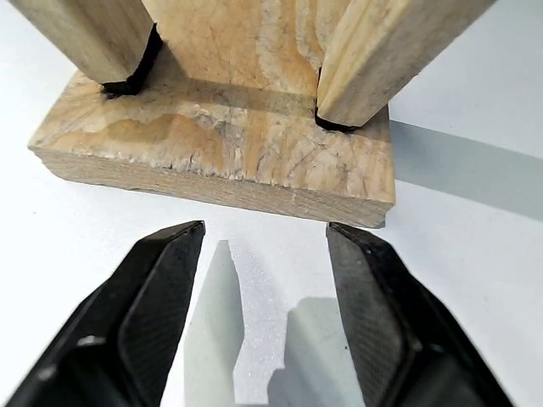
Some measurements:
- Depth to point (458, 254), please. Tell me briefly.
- Looking through the camera, point (458, 254) is about 11.9 centimetres away.
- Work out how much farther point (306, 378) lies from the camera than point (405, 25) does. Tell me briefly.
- Subtracting the depth of point (405, 25) from that of point (306, 378) gives 3.3 centimetres.
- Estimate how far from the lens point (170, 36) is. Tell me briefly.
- Seen from the camera, point (170, 36) lies at a depth of 13.1 centimetres.
